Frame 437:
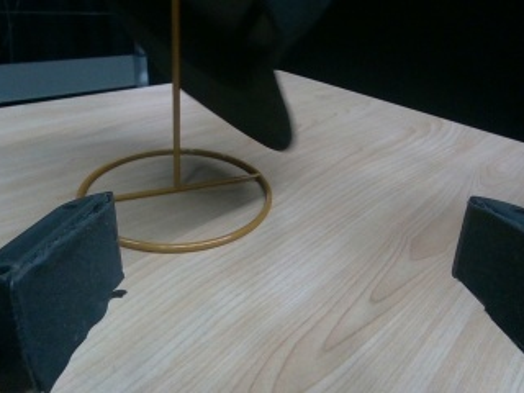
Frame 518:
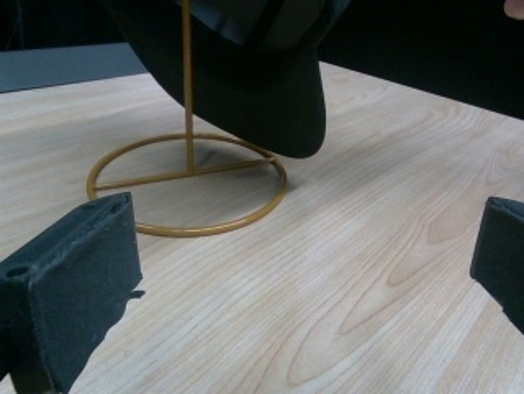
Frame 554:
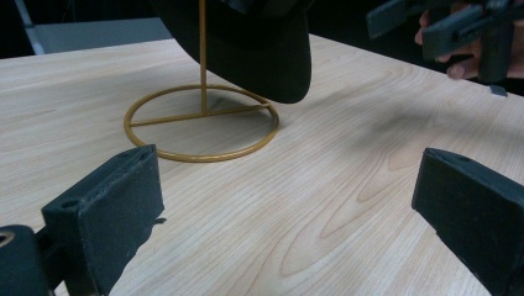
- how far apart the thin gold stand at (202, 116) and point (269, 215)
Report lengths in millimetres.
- 149 millimeters
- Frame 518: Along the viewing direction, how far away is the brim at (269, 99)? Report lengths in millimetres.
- 231 millimeters
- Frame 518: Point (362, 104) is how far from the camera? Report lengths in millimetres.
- 495 millimeters
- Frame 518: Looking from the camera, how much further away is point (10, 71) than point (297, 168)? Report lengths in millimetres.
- 1134 millimeters
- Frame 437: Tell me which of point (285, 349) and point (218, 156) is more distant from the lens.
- point (218, 156)
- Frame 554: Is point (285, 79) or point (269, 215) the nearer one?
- point (269, 215)
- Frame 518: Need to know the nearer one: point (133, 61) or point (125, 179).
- point (125, 179)
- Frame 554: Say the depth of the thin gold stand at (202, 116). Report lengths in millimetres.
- 291 millimeters
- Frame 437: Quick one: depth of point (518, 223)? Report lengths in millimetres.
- 75 millimeters
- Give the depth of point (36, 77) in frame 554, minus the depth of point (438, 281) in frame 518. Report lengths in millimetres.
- 127 millimeters
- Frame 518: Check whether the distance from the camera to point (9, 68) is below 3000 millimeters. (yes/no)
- yes
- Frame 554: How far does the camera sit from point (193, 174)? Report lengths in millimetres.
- 216 millimeters
